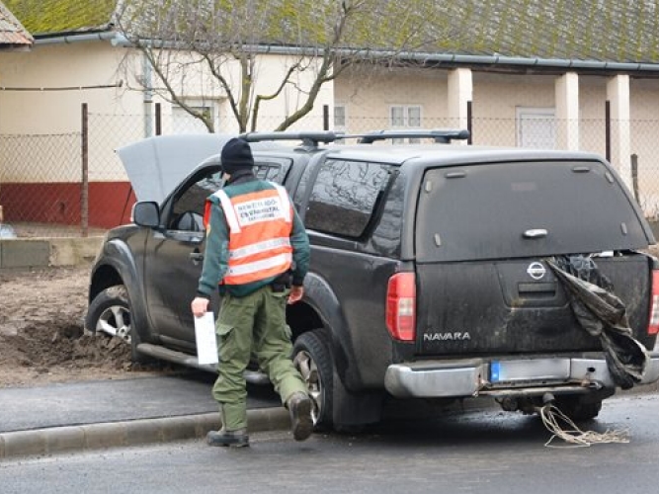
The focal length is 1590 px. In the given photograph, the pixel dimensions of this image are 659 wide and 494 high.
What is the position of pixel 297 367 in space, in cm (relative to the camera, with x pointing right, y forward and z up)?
(-20, 1020, -77)

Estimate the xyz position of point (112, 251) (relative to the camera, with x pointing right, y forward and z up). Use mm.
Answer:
(-1699, 12477, -35)

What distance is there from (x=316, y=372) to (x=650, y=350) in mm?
2097

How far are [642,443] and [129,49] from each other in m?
15.1

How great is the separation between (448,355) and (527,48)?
64.0ft

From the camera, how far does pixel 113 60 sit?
23.8 meters

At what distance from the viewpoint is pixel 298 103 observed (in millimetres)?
25331

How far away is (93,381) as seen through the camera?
462 inches

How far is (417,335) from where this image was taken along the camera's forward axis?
925 centimetres

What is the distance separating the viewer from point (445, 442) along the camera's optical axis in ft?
32.5

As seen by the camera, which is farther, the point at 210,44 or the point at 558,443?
the point at 210,44

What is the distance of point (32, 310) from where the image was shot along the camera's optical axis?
1495cm

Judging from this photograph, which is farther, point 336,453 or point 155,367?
point 155,367

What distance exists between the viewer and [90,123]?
2430 cm

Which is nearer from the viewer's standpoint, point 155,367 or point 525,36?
point 155,367

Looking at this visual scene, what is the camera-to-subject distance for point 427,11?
2773cm

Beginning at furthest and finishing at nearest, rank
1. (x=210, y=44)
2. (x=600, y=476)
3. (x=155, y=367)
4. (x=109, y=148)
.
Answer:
(x=109, y=148) → (x=210, y=44) → (x=155, y=367) → (x=600, y=476)

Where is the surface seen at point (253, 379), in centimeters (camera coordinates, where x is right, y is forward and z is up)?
(-50, 1047, -87)

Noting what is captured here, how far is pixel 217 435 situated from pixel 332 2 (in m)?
17.2

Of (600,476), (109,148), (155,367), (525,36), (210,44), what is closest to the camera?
(600,476)

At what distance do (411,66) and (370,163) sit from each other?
16.8 m

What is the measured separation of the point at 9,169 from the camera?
76.3 ft

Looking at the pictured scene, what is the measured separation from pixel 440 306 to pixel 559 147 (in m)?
19.6
